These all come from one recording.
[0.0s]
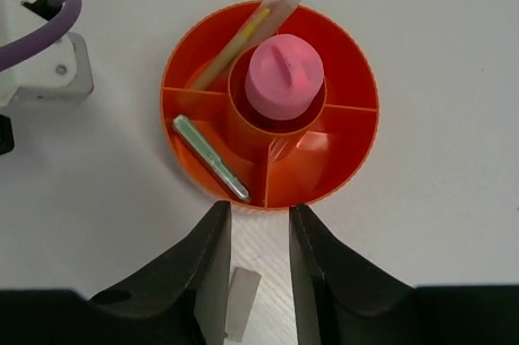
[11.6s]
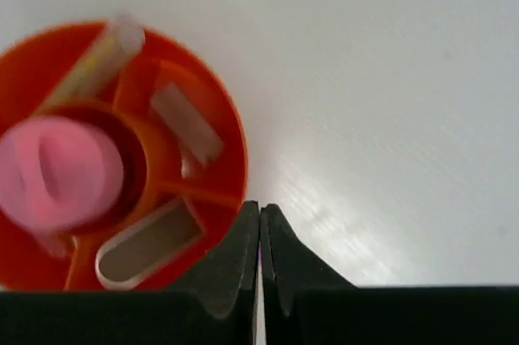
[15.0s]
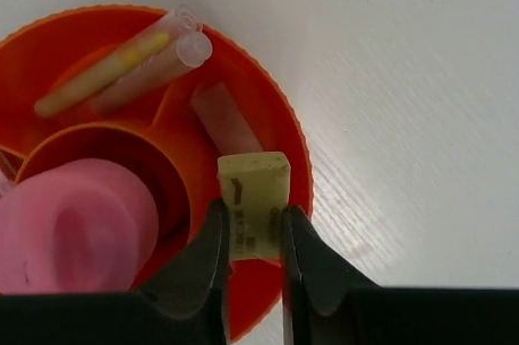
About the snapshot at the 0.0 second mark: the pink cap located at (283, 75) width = 41 mm.
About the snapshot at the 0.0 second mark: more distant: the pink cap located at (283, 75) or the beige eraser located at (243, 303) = The beige eraser.
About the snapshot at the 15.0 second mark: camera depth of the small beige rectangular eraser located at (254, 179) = 130 mm.
